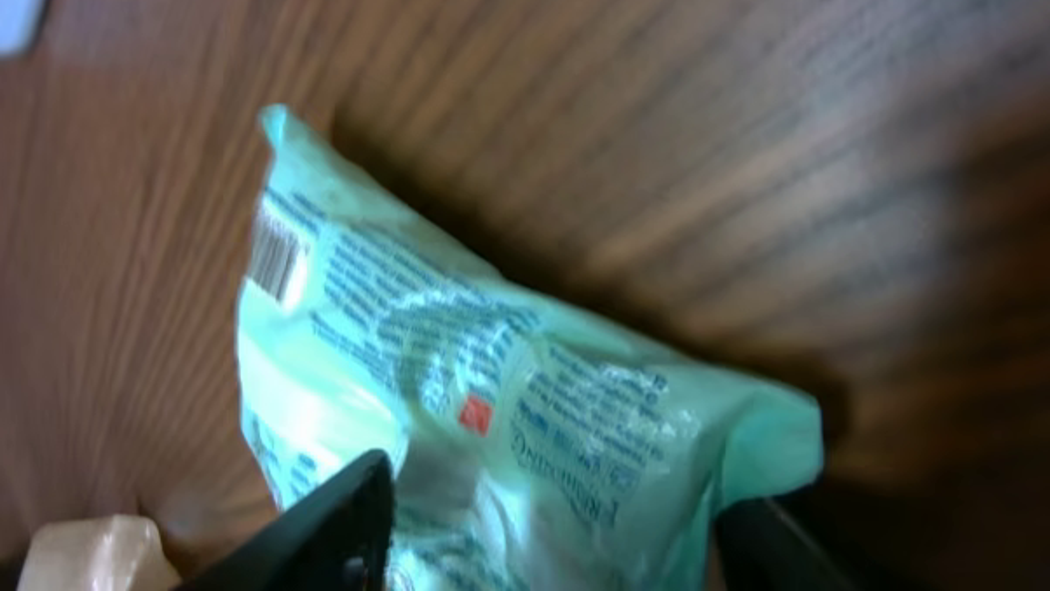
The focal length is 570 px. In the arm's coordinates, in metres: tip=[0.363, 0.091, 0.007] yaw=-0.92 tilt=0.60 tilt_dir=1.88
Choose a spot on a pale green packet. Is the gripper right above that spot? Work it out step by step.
Pale green packet: at (576, 443)
Spot straight below the gripper: (551, 482)
Error right in the picture ≈ 0.008 m
Error up in the picture ≈ 0.012 m
Picture right, in the arm's axes = (cos(yaw), sin(yaw)) = (cos(-0.92), sin(-0.92)) = (0.606, -0.796)
Picture up, in the arm's axes = (-sin(yaw), cos(yaw)) = (0.796, 0.606)
Move = error right · picture right + error up · picture up = 0.008 · (0.606, -0.796) + 0.012 · (0.796, 0.606) = (0.014, 0.001) m
Goal = tip + move = (0.363, 0.091) + (0.014, 0.001) = (0.377, 0.092) m
Distance to move = √(0.014² + 0.001²) = 0.014 m
Lined up (within 0.02 m)? 0.014 < 0.02, so yes
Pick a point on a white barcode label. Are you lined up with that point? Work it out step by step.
White barcode label: at (276, 265)
Spot straight below the gripper: (551, 482)
Error right in the picture ≈ -0.063 m
Error up in the picture ≈ 0.030 m
Picture right, in the arm's axes = (cos(yaw), sin(yaw)) = (cos(-0.92), sin(-0.92)) = (0.606, -0.796)
Picture up, in the arm's axes = (-sin(yaw), cos(yaw)) = (0.796, 0.606)
Move = error right · picture right + error up · picture up = -0.063 · (0.606, -0.796) + 0.030 · (0.796, 0.606) = (-0.014, 0.068) m
Goal = tip + move = (0.363, 0.091) + (-0.014, 0.068) = (0.349, 0.159) m
Distance to move = √((-0.014)² + 0.068²) = 0.069 m
Lined up (within 0.02 m)? 0.069 ≥ 0.02, so no
